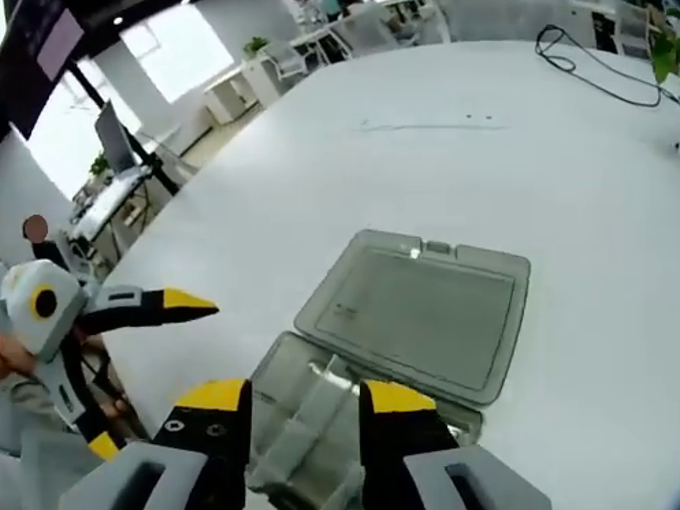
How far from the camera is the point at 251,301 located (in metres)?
0.320

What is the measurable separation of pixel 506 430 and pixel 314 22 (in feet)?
14.359

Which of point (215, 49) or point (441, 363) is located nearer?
point (441, 363)

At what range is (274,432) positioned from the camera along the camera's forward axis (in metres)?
0.206

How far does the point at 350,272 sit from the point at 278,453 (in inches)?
6.32

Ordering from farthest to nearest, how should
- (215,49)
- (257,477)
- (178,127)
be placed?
(215,49), (178,127), (257,477)

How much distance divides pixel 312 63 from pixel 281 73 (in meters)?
0.417

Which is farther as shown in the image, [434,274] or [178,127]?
[178,127]

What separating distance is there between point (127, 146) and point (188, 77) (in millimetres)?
4689

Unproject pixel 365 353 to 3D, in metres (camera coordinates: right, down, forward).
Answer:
(0.019, 0.069, 0.196)

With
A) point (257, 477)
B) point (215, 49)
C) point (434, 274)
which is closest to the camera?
point (257, 477)

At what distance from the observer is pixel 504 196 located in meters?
0.276

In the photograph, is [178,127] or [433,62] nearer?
[433,62]

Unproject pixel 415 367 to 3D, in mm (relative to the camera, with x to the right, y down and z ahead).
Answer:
(52, 75, 180)

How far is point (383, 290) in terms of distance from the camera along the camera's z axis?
23.4 cm

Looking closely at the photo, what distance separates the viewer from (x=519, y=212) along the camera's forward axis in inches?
10.02

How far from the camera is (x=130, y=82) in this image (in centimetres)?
312.7

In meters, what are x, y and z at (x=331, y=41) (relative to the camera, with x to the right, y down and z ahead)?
(-0.018, -2.669, 2.922)

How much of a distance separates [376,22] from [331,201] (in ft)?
5.963

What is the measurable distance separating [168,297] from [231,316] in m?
0.113

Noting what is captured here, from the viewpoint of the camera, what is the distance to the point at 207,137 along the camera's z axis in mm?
4199

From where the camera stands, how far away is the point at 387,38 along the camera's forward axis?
1531 mm

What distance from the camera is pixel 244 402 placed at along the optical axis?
0.084 m
